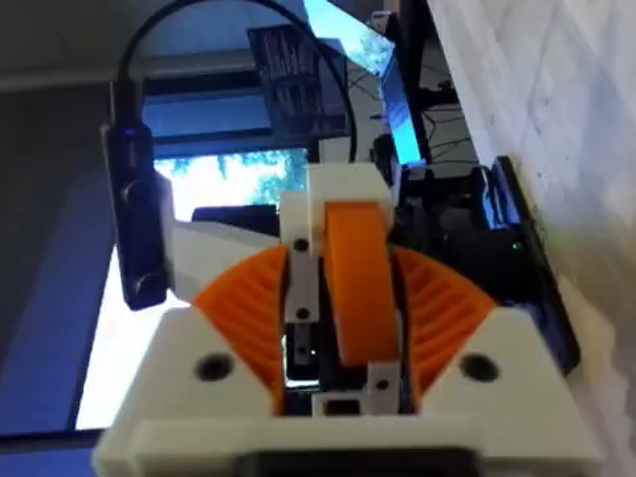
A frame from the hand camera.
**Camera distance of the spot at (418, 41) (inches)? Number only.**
42.2

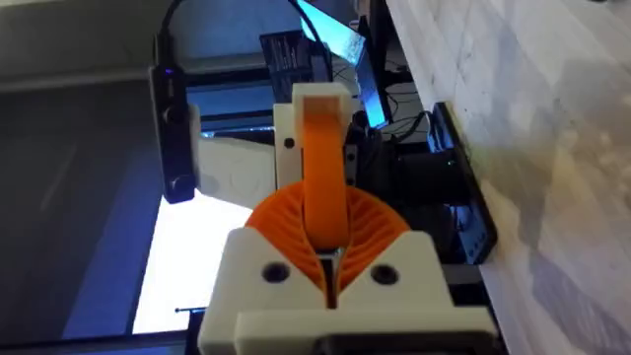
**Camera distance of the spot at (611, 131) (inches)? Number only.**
7.8

